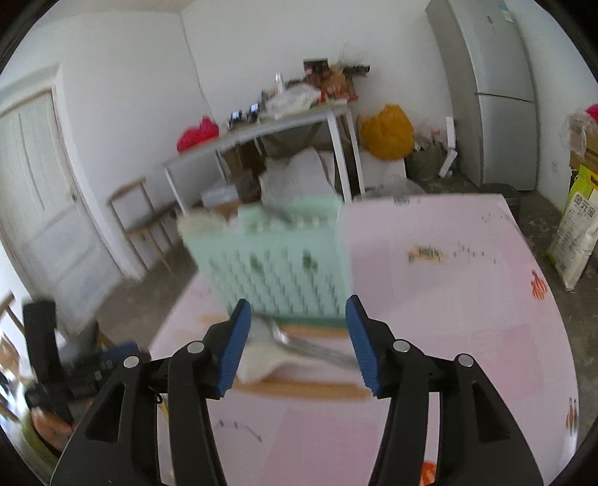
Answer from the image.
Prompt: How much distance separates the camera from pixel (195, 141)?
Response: Approx. 45.6 inches.

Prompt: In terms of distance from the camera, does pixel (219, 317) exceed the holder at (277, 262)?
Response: Yes.

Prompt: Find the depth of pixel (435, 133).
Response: Approx. 59.9 inches.

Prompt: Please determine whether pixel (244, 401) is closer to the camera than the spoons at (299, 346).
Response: Yes.

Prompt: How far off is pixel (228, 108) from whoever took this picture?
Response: Approx. 82.5 inches.

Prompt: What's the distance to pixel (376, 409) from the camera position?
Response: Approx. 6.4 inches.

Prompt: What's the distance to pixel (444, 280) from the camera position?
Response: Approx. 10.3 inches.

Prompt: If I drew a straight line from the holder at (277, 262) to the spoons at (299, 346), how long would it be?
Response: Approx. 4.2 inches.

